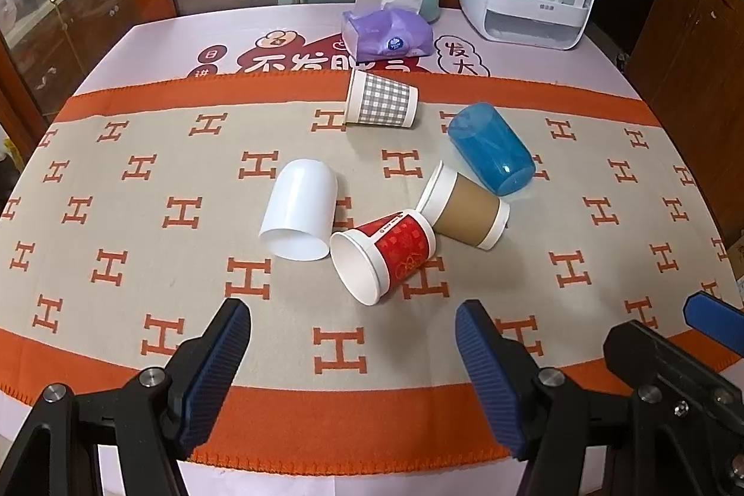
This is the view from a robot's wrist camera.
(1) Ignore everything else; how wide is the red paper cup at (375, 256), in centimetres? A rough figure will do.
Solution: Something like 6 cm.
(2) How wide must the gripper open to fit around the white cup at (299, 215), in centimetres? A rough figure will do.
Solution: roughly 6 cm
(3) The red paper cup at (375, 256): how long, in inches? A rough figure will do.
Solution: 4 in or so.
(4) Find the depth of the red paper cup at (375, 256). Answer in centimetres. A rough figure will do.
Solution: Roughly 30 cm from the viewpoint.
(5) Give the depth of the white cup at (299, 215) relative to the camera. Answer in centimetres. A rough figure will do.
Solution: I'd estimate 34 cm.
